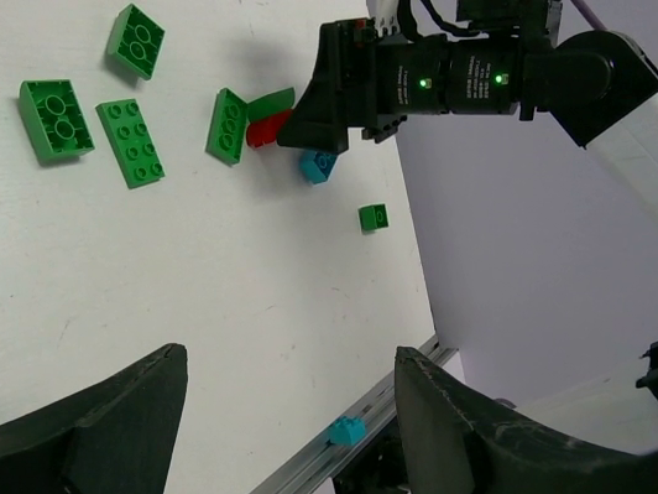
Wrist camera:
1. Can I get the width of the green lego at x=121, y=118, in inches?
That'd be about 1.3 in.
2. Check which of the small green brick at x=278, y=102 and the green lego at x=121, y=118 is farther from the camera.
That's the small green brick.
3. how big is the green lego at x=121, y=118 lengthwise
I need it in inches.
About 2.5 in.
